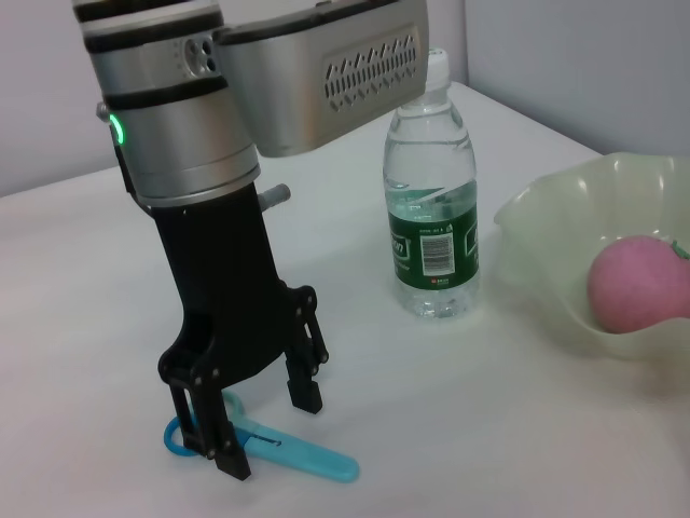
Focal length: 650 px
| point 556,44 depth (from camera) (mm) | 686 |
| camera range to point 164,174 (mm) | 269 |
| depth to point 240,233 (mm) | 289 |
